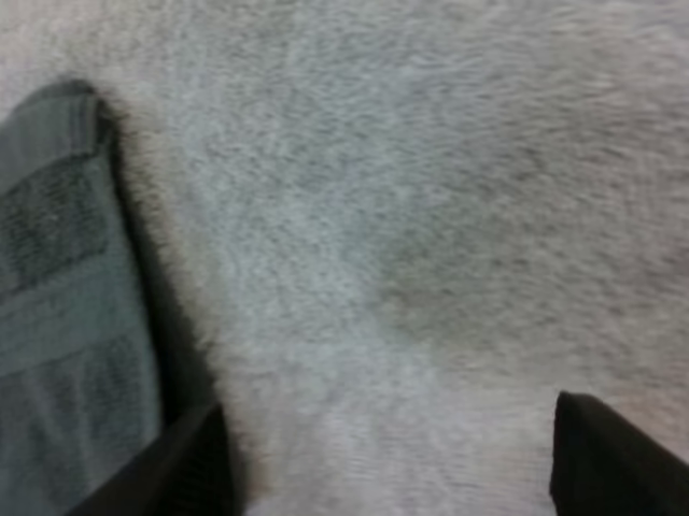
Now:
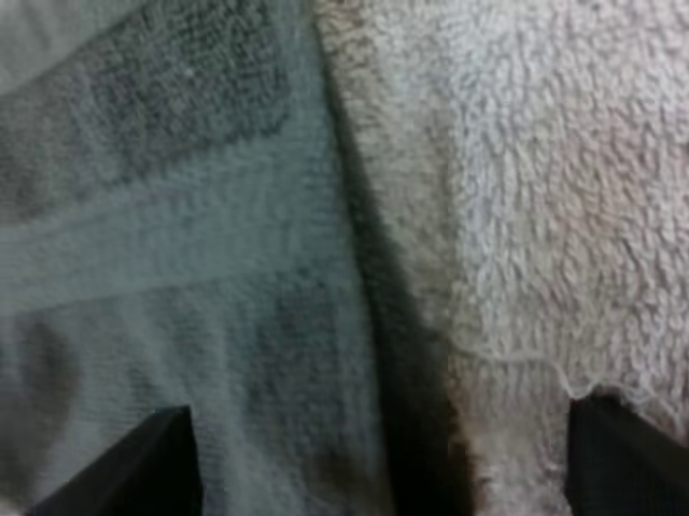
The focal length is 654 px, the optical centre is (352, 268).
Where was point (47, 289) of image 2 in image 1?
out of view
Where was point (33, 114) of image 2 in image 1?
out of view
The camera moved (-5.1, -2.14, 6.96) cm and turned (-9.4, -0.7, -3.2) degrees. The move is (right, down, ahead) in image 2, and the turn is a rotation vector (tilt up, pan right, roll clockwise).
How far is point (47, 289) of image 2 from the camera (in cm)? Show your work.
In image 1: out of view, so can't triangulate
Estimated depth: about 17.5 cm
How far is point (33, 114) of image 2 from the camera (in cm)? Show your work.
In image 1: out of view, so can't triangulate
Estimated depth: about 16.6 cm
